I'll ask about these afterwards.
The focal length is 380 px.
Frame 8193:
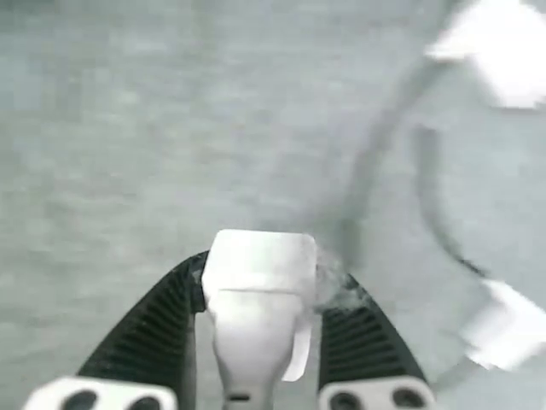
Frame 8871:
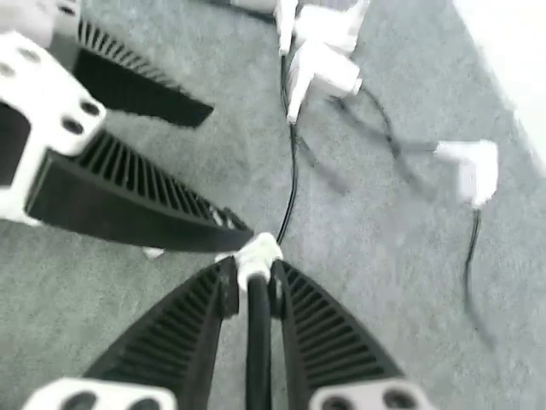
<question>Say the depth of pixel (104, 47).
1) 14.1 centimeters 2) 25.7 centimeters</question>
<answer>1)</answer>
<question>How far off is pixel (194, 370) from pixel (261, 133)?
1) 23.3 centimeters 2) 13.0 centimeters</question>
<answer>1)</answer>
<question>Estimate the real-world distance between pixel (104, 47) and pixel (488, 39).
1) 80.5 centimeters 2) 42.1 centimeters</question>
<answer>2)</answer>
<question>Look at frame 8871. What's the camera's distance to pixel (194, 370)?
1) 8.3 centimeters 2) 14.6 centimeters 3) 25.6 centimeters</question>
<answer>1)</answer>
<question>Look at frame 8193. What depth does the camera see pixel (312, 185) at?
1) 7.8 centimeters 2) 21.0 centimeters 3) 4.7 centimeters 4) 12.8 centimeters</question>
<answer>2)</answer>
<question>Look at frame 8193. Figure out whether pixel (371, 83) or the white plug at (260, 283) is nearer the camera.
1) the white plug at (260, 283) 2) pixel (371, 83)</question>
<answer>1)</answer>
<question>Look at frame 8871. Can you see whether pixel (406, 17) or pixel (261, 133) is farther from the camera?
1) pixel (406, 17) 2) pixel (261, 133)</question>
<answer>1)</answer>
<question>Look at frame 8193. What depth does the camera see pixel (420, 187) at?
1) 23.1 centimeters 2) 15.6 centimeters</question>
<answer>1)</answer>
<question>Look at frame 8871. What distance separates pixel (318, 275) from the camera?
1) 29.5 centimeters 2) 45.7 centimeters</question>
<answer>1)</answer>
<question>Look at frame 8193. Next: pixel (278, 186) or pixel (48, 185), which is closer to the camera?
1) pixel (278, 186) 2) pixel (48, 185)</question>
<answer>2)</answer>
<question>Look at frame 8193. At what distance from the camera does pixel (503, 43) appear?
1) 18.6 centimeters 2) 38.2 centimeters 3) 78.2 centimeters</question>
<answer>1)</answer>
